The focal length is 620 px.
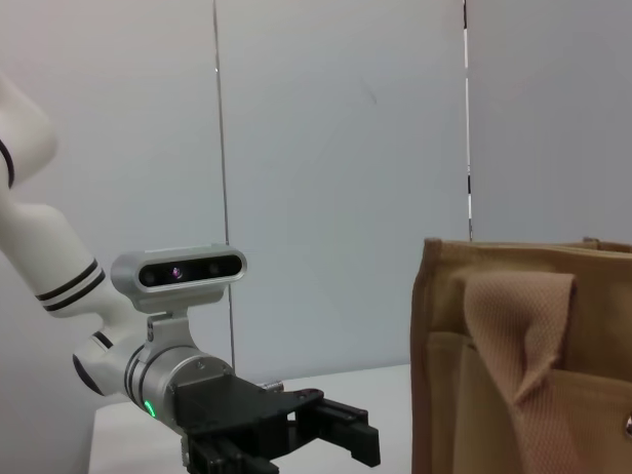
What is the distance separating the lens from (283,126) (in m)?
0.910

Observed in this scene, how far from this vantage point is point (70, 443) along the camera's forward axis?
0.832 metres

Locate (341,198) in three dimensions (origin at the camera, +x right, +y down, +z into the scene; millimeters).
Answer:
(38, -58, 940)

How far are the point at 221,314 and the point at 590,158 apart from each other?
1.742ft

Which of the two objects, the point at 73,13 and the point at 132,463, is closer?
the point at 132,463

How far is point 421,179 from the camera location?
3.208 feet

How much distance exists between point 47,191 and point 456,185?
60.2cm

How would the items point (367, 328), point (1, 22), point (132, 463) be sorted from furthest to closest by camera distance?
1. point (367, 328)
2. point (1, 22)
3. point (132, 463)

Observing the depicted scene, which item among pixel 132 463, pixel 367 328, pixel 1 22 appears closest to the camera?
pixel 132 463

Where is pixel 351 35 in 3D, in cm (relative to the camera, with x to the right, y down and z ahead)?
(5.3, -30.2, 93.5)

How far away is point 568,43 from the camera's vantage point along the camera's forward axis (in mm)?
785

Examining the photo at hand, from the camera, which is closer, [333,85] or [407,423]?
[407,423]

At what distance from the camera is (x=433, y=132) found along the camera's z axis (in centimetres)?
98.1

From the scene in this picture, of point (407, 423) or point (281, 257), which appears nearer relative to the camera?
point (407, 423)

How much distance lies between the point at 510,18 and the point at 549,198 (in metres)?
0.264

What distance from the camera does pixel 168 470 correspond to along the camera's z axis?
2.054 ft

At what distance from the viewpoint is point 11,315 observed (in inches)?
31.73

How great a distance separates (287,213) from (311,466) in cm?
39.6

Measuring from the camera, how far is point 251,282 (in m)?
0.905

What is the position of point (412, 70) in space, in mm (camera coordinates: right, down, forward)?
(150, -258, 967)

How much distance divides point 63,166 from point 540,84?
2.110 ft

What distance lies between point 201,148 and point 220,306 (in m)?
0.227

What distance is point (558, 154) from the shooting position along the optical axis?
0.816m
